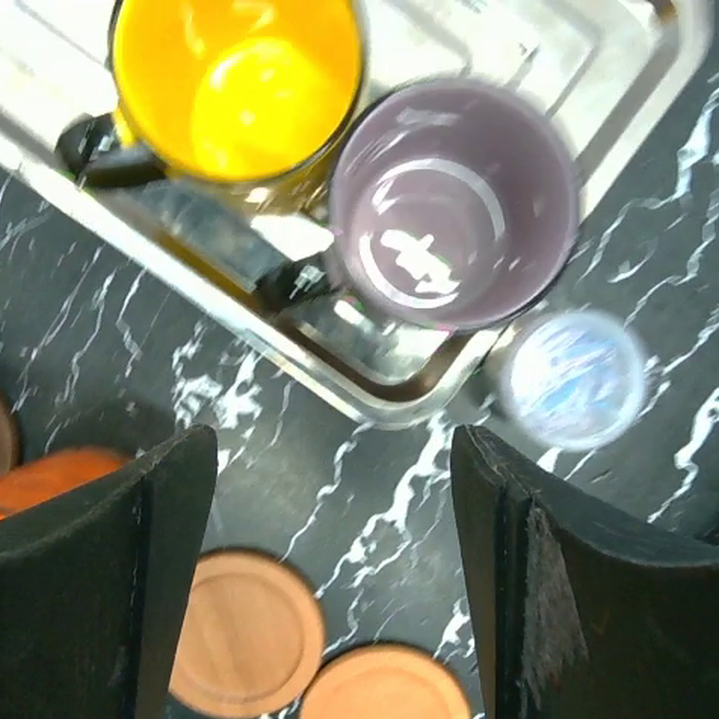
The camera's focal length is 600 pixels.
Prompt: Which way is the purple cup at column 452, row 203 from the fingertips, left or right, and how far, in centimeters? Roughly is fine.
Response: 5cm right

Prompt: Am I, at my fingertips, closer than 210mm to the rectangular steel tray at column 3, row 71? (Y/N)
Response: N

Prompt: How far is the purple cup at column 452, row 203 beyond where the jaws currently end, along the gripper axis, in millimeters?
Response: About 153mm

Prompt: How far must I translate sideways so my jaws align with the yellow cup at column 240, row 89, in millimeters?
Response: 46mm left

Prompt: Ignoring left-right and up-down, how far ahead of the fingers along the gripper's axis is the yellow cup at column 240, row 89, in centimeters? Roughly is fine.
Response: About 19cm

